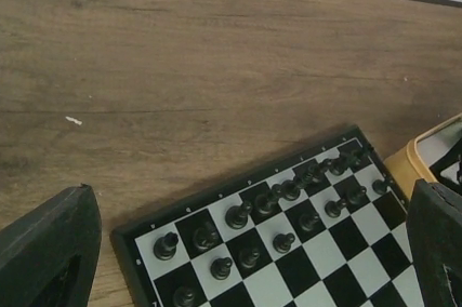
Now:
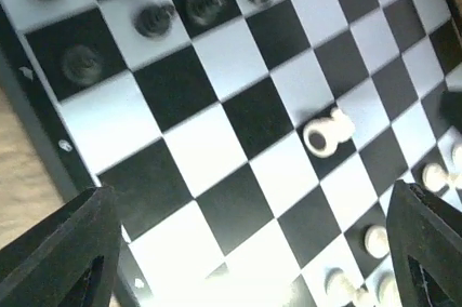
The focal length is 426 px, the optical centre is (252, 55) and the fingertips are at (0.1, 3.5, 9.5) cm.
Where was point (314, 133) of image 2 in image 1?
out of view
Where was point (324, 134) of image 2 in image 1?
out of view
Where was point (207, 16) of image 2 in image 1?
[250, 263]
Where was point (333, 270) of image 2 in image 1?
out of view
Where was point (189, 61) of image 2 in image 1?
[242, 292]
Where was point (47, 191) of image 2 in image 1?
out of view
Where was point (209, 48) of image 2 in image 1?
[253, 283]
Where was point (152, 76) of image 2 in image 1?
[221, 304]
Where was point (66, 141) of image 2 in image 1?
out of view
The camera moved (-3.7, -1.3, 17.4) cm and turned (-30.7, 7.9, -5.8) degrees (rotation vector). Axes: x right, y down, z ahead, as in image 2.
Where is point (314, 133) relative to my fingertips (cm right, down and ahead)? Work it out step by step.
Same point in image 1: out of view, so can't triangulate
Estimated depth ≈ 22.4 cm
Right of the camera = (x − centre x) × depth / focal length = (314 − 252) × 22.4 / 426 = 3.3 cm
Down from the camera = (y − centre y) × depth / focal length = (133 − 55) × 22.4 / 426 = 4.1 cm
From the fingertips = (right, down, depth) − fingertips = (3.3, 4.1, 22.4) − (0.1, 3.5, 9.5) = (3.2, 0.6, 12.9) cm
Between the fingers? no
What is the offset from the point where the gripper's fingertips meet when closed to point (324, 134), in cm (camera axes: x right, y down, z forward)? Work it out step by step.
Same point in image 1: out of view, so can't triangulate
Estimated depth ≈ 22.2 cm
Right of the camera = (x − centre x) × depth / focal length = (324 − 252) × 22.2 / 426 = 3.8 cm
Down from the camera = (y − centre y) × depth / focal length = (134 − 55) × 22.2 / 426 = 4.1 cm
From the fingertips = (right, down, depth) − fingertips = (3.8, 4.1, 22.2) − (0.1, 3.5, 9.5) = (3.7, 0.6, 12.7) cm
Between the fingers? no
